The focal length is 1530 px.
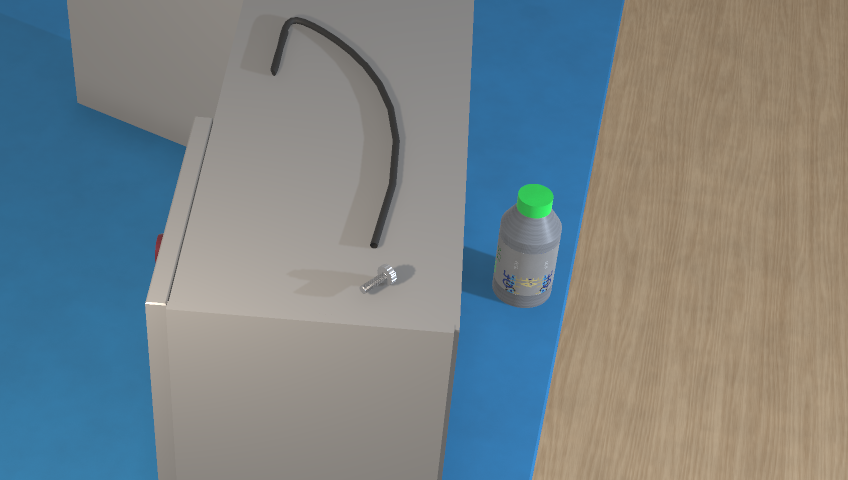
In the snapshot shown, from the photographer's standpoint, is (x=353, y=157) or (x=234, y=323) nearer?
(x=234, y=323)

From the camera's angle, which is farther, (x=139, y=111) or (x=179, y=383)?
(x=139, y=111)

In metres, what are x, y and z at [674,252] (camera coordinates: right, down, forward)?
(0.437, 0.022, 2.669)

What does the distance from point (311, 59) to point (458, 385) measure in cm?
29.5

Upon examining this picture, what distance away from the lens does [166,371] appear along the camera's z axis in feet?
3.424

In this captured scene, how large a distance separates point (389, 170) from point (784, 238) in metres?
1.732

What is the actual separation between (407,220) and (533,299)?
291 mm

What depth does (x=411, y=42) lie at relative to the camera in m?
1.241

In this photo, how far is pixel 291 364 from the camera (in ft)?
3.366

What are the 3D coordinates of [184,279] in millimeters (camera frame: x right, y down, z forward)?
(-160, 26, 1019)

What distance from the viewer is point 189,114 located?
1446mm

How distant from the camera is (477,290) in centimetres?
135.8

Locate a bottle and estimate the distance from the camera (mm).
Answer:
(527, 249), 1299 mm

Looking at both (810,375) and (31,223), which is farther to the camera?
(810,375)

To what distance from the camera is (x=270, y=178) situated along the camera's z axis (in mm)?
1102

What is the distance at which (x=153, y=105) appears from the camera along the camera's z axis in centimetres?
146.3

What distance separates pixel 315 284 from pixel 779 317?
66.26 inches

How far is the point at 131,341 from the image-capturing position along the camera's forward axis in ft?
4.212
